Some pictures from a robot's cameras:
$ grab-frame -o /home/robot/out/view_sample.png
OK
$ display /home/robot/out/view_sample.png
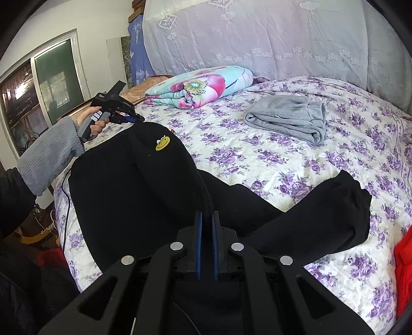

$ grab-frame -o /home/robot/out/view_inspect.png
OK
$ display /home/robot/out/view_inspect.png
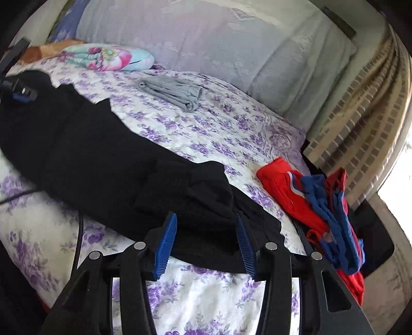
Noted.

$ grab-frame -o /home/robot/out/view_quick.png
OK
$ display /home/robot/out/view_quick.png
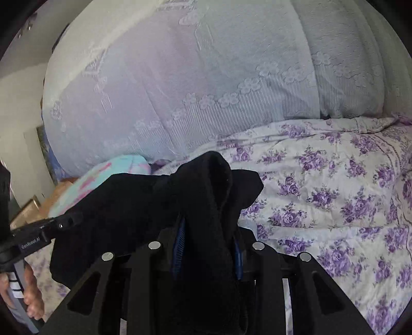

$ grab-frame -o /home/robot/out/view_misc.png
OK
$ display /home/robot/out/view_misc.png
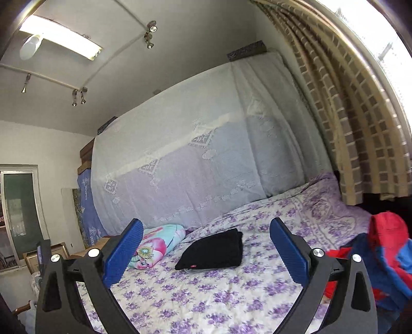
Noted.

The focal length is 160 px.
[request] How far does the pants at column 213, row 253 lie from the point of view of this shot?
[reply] 595 millimeters
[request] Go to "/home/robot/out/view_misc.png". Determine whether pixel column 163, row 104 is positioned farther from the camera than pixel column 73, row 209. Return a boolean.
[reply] False
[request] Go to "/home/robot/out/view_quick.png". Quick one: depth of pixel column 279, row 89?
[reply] 289 millimeters
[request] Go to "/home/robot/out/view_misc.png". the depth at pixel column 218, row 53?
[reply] 1143 millimeters
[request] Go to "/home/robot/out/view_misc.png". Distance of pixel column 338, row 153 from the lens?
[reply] 453 millimeters
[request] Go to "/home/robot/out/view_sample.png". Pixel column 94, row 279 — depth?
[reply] 145 millimeters
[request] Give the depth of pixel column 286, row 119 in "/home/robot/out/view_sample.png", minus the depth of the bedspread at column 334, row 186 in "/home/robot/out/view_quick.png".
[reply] 145 millimeters
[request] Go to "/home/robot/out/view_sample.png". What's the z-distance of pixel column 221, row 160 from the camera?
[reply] 329 millimeters
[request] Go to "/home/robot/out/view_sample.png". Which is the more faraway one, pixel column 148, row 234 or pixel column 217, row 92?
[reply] Pixel column 217, row 92
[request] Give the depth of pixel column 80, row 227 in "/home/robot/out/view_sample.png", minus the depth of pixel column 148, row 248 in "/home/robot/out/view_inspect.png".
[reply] 136 millimeters
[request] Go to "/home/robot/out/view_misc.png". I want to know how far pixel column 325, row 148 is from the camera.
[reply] 732 millimeters
